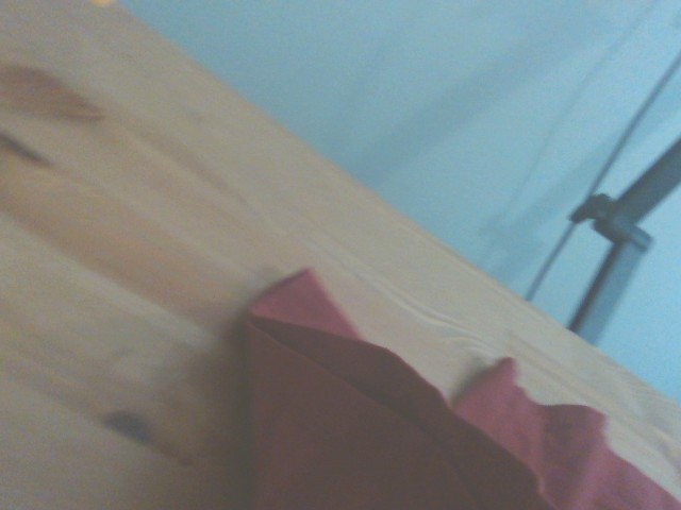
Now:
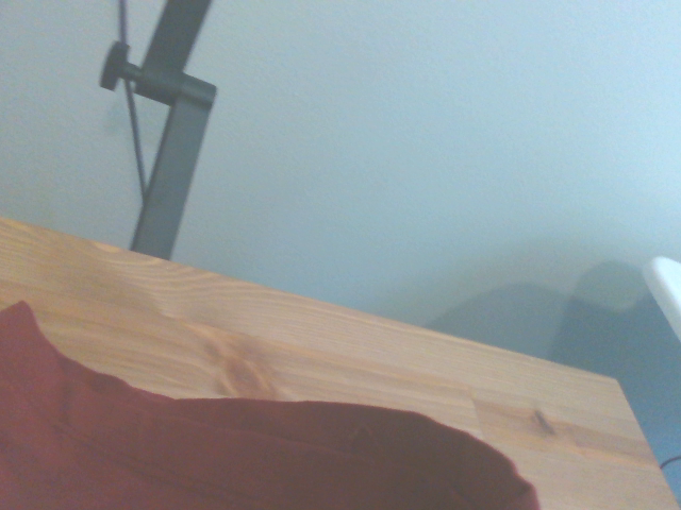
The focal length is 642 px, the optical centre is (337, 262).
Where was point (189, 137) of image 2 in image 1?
[626, 271]
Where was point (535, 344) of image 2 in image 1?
out of view
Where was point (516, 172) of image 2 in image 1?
out of view
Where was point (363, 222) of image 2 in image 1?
[624, 340]
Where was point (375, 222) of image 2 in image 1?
[635, 342]
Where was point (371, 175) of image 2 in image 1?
[650, 302]
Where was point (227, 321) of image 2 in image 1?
[653, 422]
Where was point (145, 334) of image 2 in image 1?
[617, 420]
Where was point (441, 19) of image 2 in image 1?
out of view
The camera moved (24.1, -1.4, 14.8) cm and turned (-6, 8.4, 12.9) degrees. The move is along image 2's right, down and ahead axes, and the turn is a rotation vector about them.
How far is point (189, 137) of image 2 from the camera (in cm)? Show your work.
Same point in image 1: (626, 271)
Lens distortion: small
Corrected for the turn = (626, 271) rotated by (6, -8.4, -12.9) degrees = (509, 153)
Parallax in x = 509 - 189 = 320 px
Pixels from centre = 509 - 337 = 172 px
Depth = (focal length * move right - pixels from centre * move ahead) / parallax = (642 * 24.1 - 172 * 14.8) / 320 = (15472.2 - 2545.6) / 320 = 12926.6 / 320 = 40.4 cm
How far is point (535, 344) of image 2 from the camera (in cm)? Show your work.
Same point in image 1: out of view, so can't triangulate
Estimated depth ≈ 104.8 cm
